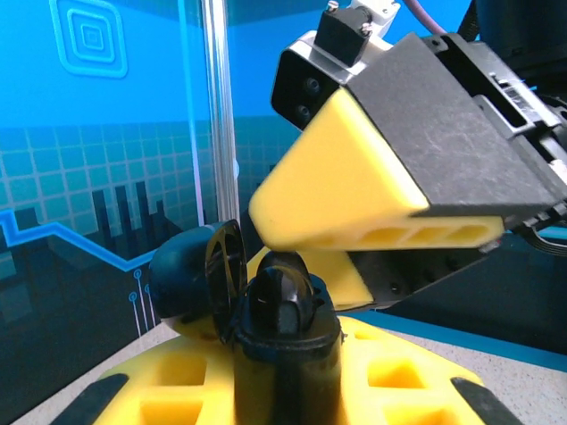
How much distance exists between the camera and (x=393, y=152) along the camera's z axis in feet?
0.243

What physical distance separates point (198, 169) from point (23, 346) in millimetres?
444

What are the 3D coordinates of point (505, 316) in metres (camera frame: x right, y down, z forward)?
(0.401, 0.187, 0.621)

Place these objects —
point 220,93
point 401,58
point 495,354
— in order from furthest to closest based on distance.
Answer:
1. point 220,93
2. point 495,354
3. point 401,58

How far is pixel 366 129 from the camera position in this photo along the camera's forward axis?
0.076 meters

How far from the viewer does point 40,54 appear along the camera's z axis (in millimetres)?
480

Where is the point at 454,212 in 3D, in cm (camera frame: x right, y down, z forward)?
(3.5, 0.0, 7.1)

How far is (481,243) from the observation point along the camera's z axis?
0.094m

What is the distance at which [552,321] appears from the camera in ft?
1.926

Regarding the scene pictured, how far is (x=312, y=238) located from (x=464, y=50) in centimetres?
7.7

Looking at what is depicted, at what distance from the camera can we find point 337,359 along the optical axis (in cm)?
6.1

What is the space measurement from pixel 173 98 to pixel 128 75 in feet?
0.349

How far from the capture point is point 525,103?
10.1 centimetres

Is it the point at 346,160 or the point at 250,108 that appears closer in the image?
the point at 346,160

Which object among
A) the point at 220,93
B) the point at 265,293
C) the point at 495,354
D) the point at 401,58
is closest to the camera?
the point at 265,293

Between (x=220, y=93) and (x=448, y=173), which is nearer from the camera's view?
(x=448, y=173)

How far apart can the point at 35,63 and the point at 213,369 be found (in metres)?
0.576

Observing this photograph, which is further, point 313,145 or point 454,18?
point 454,18

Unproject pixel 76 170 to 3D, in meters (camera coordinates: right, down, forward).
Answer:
(-0.324, -0.065, 0.538)

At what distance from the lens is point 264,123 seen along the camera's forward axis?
0.764m

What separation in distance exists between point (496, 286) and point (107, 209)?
696 millimetres

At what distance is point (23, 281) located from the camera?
1.595 feet
